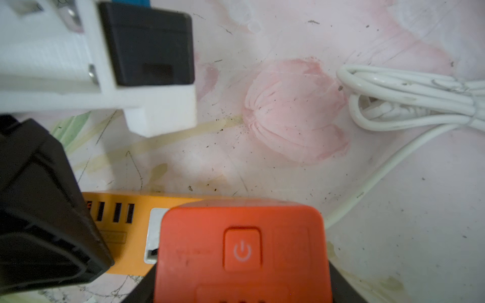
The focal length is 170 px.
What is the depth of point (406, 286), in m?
0.138
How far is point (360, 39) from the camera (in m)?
0.190
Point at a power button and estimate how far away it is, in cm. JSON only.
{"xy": [241, 240], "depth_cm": 5.7}
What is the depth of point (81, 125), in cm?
17.3
